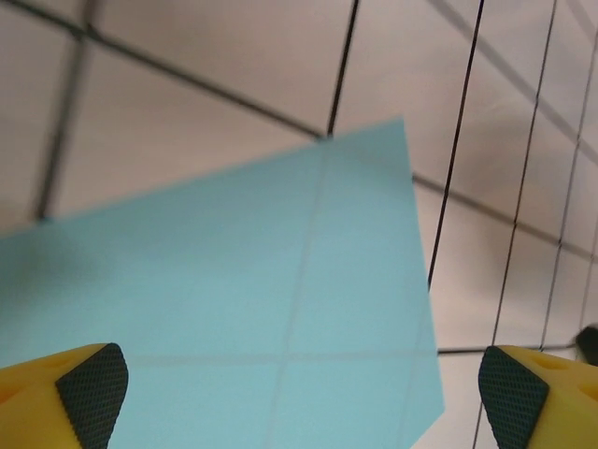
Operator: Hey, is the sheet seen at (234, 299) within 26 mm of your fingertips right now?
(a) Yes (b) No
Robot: b
